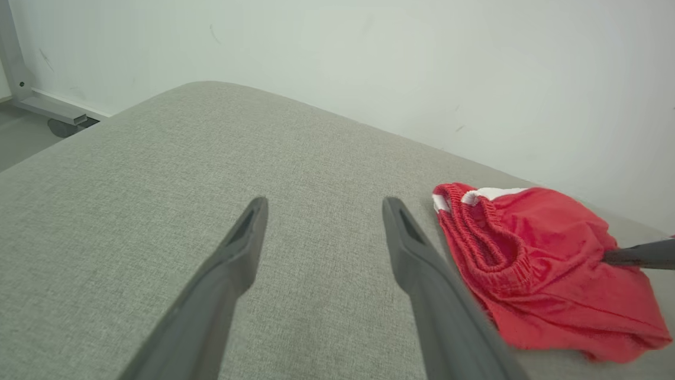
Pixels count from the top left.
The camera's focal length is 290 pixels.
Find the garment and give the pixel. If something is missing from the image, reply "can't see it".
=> (x=541, y=261)
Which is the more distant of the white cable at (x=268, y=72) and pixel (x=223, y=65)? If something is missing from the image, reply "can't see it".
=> can't see it
